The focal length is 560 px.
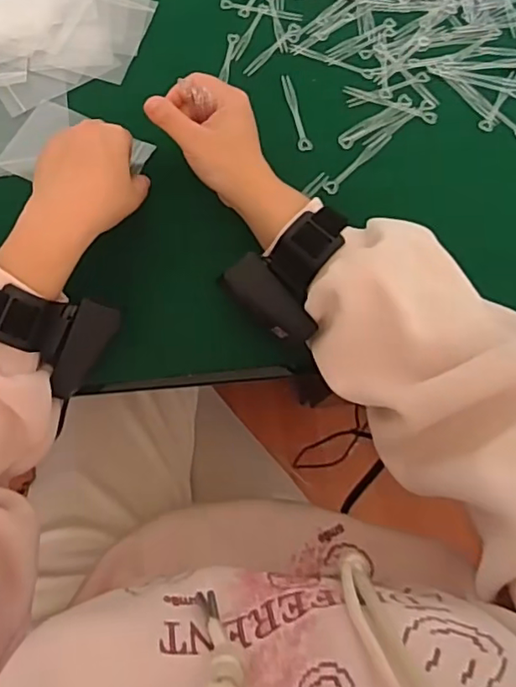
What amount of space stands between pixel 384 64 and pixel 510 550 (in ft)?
1.333

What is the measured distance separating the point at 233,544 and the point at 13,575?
0.170 meters

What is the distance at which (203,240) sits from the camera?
52.5 centimetres

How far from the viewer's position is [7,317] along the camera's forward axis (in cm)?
34.6

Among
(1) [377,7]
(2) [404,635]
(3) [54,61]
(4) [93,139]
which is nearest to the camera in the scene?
(2) [404,635]

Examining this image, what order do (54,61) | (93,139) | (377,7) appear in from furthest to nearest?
1. (377,7)
2. (54,61)
3. (93,139)

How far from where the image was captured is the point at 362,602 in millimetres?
331

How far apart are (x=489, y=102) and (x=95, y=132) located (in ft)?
1.222

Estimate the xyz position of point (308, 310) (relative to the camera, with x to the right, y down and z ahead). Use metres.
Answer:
(0.032, -0.031, 0.410)

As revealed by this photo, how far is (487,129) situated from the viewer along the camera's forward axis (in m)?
0.519

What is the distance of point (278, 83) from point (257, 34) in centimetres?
6.6

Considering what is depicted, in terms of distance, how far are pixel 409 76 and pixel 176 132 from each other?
10.12 inches

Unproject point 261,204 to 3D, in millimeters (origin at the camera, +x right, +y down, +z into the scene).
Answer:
(2, -109, 416)

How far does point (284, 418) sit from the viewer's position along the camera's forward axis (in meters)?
1.106

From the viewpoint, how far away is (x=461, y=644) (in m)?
0.307

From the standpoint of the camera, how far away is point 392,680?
11.23 inches

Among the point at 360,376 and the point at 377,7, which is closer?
the point at 360,376

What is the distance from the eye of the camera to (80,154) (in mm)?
372

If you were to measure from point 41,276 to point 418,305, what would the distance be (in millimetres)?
241

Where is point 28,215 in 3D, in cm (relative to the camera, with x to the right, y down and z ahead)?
(-15.7, -8.9, 35.9)

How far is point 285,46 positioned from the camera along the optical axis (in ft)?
1.695

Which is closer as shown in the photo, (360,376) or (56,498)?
(360,376)

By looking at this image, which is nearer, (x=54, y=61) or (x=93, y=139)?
(x=93, y=139)
